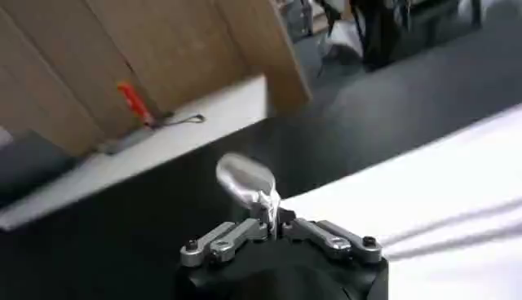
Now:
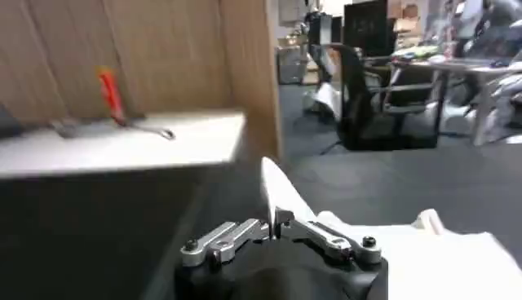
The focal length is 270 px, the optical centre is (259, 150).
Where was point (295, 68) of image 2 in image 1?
[301, 20]
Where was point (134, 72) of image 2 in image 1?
[148, 76]
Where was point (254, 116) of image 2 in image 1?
[274, 75]
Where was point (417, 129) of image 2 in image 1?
[453, 30]
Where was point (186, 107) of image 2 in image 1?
[206, 91]
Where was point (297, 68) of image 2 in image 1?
[302, 19]
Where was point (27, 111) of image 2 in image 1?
[74, 144]
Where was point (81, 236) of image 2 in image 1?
[151, 225]
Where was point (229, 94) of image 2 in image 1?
[243, 64]
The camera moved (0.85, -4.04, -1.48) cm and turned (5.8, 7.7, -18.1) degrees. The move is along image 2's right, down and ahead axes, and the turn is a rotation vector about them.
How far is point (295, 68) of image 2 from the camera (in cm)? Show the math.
Same point in image 1: (301, 20)
Lens distortion: small
Without the rotation = (301, 20) rotated by (-5.8, -7.7, 18.1) degrees = (296, 67)
Disparity in x = 296 - 295 = 1 px, too small to triangulate
Depth ≈ 611.3 cm
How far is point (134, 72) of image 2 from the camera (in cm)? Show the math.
Same point in image 1: (148, 76)
Lens distortion: small
Without the rotation = (148, 76) rotated by (-5.8, -7.7, 18.1) degrees = (133, 64)
Disparity in y = 64 - 72 = -8 px, too small to triangulate
Depth ≈ 130.9 cm
